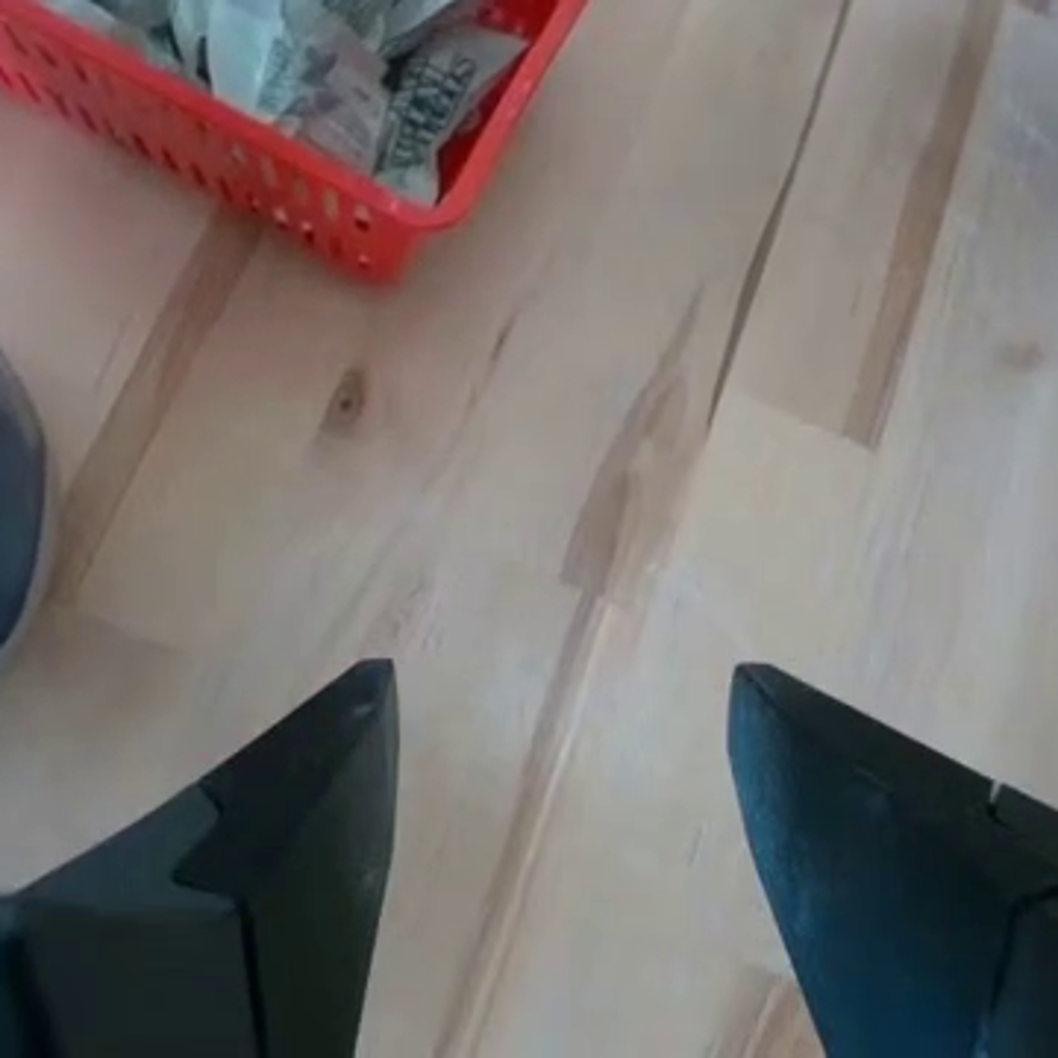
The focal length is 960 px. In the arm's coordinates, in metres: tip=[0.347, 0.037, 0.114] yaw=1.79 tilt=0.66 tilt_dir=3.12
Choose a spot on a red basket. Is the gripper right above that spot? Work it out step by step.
Red basket: at (66, 69)
Going straight down, the gripper lands at: (442, 762)
Offset right in the image: about -0.083 m
Offset up in the image: about 0.130 m
Image right, in the arm's axes = (cos(yaw), sin(yaw)) = (cos(1.79), sin(1.79)) = (-0.217, 0.976)
Image up, in the arm's axes = (-sin(yaw), cos(yaw)) = (-0.976, -0.217)
Move = offset right * image right + offset up * image up = -0.083 * (-0.217, 0.976) + 0.130 * (-0.976, -0.217) = (-0.109, -0.109) m
Target = tip + move = (0.347, 0.037) + (-0.109, -0.109) = (0.238, -0.072) m
Length of the move = sqrt((-0.109)^2 + (-0.109)^2) = 0.154 m
Lined up (within 0.02 m)? 0.154 >= 0.02, so no
